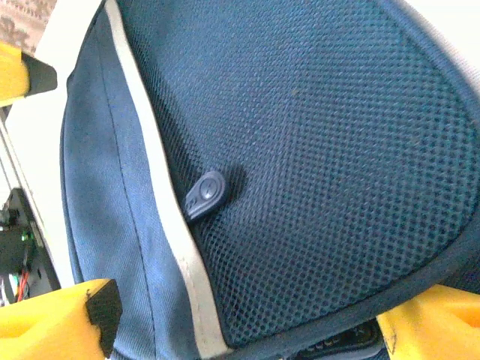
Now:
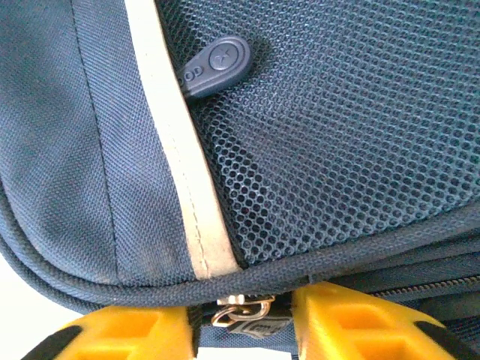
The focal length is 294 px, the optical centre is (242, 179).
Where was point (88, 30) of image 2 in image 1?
[127, 181]
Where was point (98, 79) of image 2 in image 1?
[134, 216]
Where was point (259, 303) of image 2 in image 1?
out of view
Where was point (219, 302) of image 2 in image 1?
out of view
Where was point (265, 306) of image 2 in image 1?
out of view
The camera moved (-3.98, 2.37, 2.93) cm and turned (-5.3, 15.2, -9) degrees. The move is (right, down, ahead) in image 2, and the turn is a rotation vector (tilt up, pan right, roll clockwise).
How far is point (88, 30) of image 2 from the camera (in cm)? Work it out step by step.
Same point in image 1: (127, 181)
Lens distortion: small
With the camera's turn undone = (127, 181) rotated by (5.3, -15.2, 9) degrees = (27, 124)
Parallax in y = 124 - 30 = 94 px
Pixels from centre = 124 - 179 = -55 px
Depth = (focal length * move down - pixels from centre * move ahead) / parallax = (294 * 2.37 - (-55) * 2.93) / 94 = (696.78 - (-161.15)) / 94 = 857.93 / 94 = 9.1 cm
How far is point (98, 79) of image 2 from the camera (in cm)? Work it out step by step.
Same point in image 1: (134, 216)
Lens distortion: small
With the camera's turn undone = (134, 216) rotated by (5.3, -15.2, 9) degrees = (31, 165)
Parallax in y = 165 - 79 = 86 px
Pixels from centre = 165 - 179 = -14 px
Depth = (focal length * move down - pixels from centre * move ahead) / parallax = (294 * 2.37 - (-14) * 2.93) / 86 = (696.78 - (-41.02)) / 86 = 737.8 / 86 = 8.6 cm
